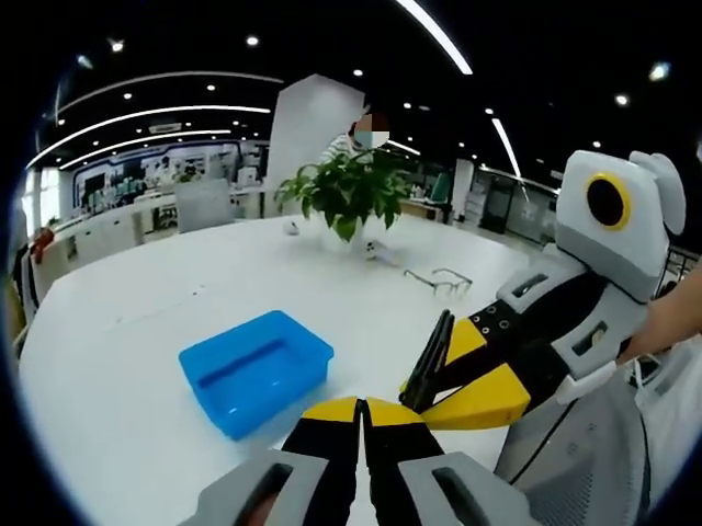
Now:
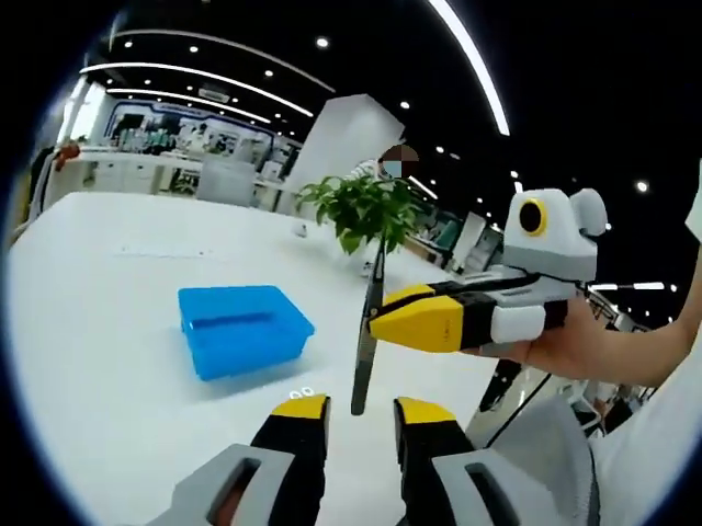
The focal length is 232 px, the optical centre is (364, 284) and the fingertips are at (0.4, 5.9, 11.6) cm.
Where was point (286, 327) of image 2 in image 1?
[302, 353]
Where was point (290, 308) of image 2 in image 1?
[301, 331]
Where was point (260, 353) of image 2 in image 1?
[282, 396]
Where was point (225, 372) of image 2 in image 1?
[254, 425]
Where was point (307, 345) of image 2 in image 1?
[331, 369]
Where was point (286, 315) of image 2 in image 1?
[299, 339]
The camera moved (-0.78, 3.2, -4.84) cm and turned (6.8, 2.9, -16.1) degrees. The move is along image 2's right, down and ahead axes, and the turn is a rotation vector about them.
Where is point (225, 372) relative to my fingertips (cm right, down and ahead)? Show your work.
In image 1: (254, 425)
Lens distortion: too large to triangulate
Depth by eye ≈ 21.9 cm
Right of the camera ≈ -16.0 cm
Down from the camera ≈ 10.1 cm
From the fingertips = (right, down, depth) − fingertips = (-16.0, 10.1, 21.9) − (0.4, 5.9, 11.6) = (-16.4, 4.2, 10.3) cm
If I closed now, would that point be between the fingertips? no
